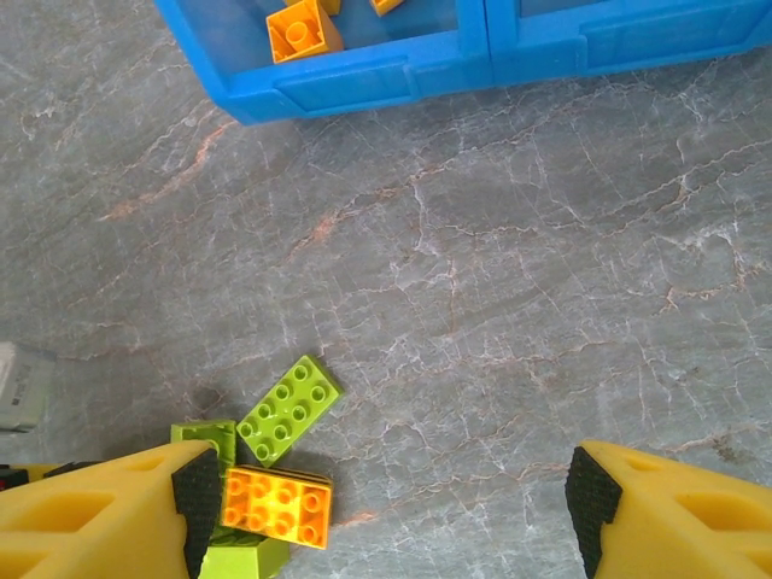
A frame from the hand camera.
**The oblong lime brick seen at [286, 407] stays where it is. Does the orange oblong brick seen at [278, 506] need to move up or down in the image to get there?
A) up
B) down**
A

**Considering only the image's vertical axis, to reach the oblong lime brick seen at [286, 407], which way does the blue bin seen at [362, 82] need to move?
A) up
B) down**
B

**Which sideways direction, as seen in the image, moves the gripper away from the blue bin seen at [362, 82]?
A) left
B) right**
B

